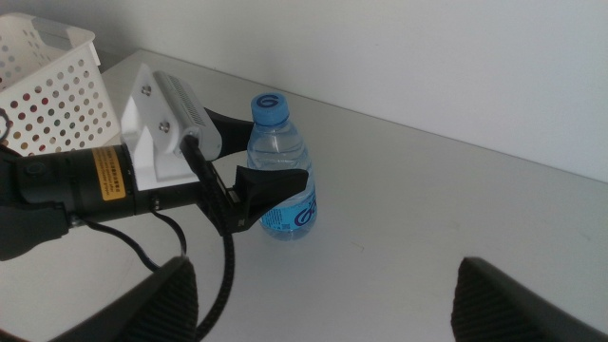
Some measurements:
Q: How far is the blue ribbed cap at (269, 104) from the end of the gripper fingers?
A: 264 mm
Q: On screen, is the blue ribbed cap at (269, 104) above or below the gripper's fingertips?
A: above
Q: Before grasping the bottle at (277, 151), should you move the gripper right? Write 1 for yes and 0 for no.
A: 0
